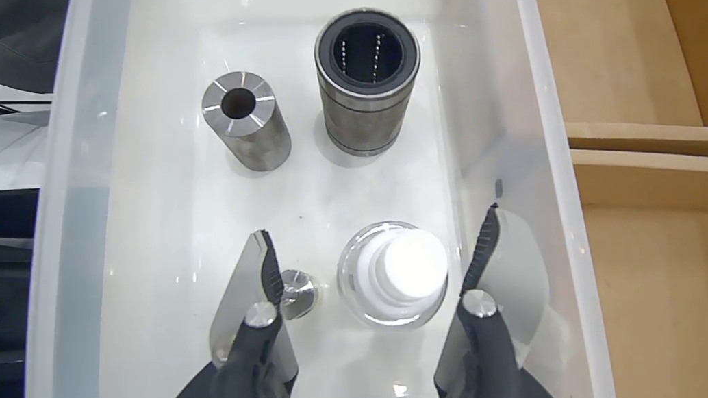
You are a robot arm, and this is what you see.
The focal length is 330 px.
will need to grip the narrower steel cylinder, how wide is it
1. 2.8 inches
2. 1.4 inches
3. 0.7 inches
2
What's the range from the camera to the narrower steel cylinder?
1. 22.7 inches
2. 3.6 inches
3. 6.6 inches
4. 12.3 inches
3
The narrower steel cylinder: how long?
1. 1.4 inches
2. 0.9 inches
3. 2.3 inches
3
